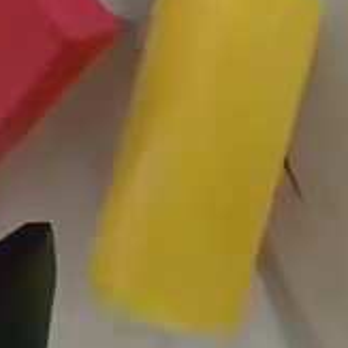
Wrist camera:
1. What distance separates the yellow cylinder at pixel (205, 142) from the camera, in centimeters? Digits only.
11.2
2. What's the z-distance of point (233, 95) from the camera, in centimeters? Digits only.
11.1
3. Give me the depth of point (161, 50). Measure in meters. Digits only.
0.114
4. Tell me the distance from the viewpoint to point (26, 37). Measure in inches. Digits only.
4.0
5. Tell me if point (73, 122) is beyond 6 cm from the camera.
Yes
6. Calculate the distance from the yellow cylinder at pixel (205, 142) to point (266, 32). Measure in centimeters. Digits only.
2.0
